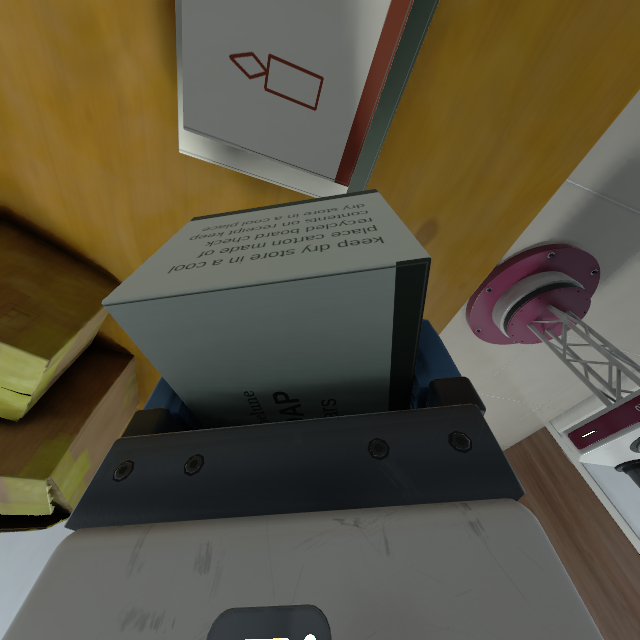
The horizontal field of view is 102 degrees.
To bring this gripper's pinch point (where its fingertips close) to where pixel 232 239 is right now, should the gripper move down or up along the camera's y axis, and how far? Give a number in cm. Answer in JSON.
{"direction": "up", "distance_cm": 3.1}

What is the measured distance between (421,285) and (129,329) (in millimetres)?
70

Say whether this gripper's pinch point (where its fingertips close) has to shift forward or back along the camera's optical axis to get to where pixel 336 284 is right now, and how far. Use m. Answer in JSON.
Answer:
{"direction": "back", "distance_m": 0.074}

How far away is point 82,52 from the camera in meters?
0.188

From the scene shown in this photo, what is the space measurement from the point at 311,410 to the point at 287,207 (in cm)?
7.4

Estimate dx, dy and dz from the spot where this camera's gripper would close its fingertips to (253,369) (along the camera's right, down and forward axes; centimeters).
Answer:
(-1.3, 0.8, -5.7)

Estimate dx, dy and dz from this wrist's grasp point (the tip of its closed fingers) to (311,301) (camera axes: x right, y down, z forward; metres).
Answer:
(0.004, -0.010, -0.072)

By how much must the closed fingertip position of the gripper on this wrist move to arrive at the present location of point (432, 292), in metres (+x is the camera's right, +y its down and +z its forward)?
(0.150, -0.041, 0.199)

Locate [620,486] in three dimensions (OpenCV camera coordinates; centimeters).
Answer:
(188.1, 104.2, 161.3)

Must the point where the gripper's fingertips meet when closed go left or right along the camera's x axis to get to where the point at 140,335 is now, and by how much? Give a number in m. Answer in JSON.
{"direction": "left", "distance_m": 0.039}

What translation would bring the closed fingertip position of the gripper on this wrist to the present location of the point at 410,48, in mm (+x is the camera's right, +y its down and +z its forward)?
(61, -171, 25)

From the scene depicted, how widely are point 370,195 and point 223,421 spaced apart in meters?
0.096

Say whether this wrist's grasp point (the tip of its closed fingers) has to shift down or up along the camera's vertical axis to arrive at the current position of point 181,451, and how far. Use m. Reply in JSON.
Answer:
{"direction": "down", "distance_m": 0.026}

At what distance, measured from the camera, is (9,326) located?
21.5cm

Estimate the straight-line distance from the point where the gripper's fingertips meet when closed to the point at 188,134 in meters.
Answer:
0.167

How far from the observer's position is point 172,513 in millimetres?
54

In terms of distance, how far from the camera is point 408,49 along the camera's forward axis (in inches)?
6.15

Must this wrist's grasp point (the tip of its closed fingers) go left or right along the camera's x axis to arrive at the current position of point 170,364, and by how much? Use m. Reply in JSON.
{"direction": "left", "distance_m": 0.035}

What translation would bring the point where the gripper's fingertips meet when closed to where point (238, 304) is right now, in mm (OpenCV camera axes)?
(-12, -10, -72)

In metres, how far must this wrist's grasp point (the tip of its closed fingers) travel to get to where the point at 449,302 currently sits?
0.277
